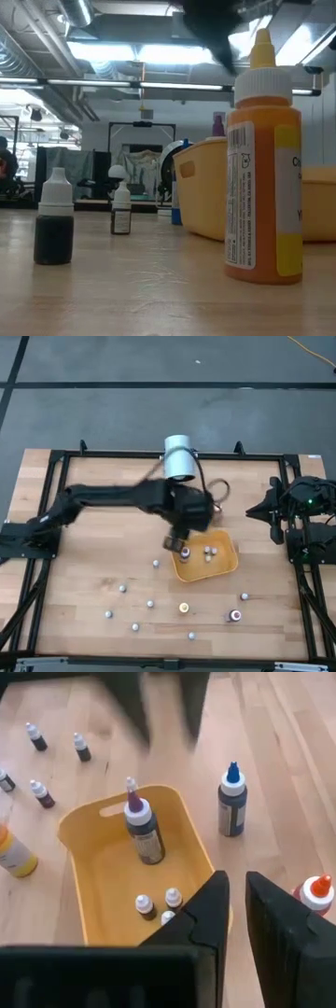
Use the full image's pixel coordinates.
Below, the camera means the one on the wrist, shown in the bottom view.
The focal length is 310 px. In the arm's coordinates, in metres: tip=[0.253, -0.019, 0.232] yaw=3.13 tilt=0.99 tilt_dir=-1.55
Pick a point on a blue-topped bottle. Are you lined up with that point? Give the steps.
Blue-topped bottle: pixel (231, 801)
Spot straight below the gripper: (227, 999)
Gap right in the image ≈ 0.010 m
Gap up in the image ≈ 0.194 m
Image right, in the arm's axes = (cos(yaw), sin(yaw)) = (cos(3.13), sin(3.13)) = (-1.000, 0.012)
Image up, in the arm's axes = (-sin(yaw), cos(yaw)) = (-0.012, -1.000)
Move = gap right × image right + gap up × image up = 0.010 × (-1.000, 0.012) + 0.194 × (-0.012, -1.000) = (-0.012, -0.194) m
New position = tip + move = (0.253, -0.019) + (-0.012, -0.194) = (0.241, -0.213) m
Distance to move = √((-0.012)² + (-0.194)²) = 0.194 m
Lined up (within 0.02 m)? 0.194 ≥ 0.02, so no
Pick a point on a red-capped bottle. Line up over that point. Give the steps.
Red-capped bottle: pixel (313, 894)
Spot straight below the gripper: (227, 999)
Gap right in the image ≈ 0.075 m
Gap up in the image ≈ 0.068 m
Image right, in the arm's axes = (cos(yaw), sin(yaw)) = (cos(3.13), sin(3.13)) = (-1.000, 0.012)
Image up, in the arm's axes = (-sin(yaw), cos(yaw)) = (-0.012, -1.000)
Move = gap right × image right + gap up × image up = 0.075 × (-1.000, 0.012) + 0.068 × (-0.012, -1.000) = (-0.076, -0.067) m
New position = tip + move = (0.253, -0.019) + (-0.076, -0.067) = (0.177, -0.086) m
Distance to move = √((-0.076)² + (-0.067)²) = 0.101 m
Lined up already (within 0.02 m)? 0.101 ≥ 0.02, so no
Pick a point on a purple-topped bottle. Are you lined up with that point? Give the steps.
Purple-topped bottle: pixel (139, 826)
Spot straight below the gripper: (227, 999)
Gap right in the image ≈ -0.091 m
Gap up in the image ≈ 0.152 m
Image right, in the arm's axes = (cos(yaw), sin(yaw)) = (cos(3.13), sin(3.13)) = (-1.000, 0.012)
Image up, in the arm's axes = (-sin(yaw), cos(yaw)) = (-0.012, -1.000)
Move = gap right × image right + gap up × image up = -0.091 × (-1.000, 0.012) + 0.152 × (-0.012, -1.000) = (0.089, -0.153) m
New position = tip + move = (0.253, -0.019) + (0.089, -0.153) = (0.342, -0.172) m
Distance to move = √(0.089² + (-0.153)²) = 0.177 m
Lined up (within 0.02 m)? 0.177 ≥ 0.02, so no
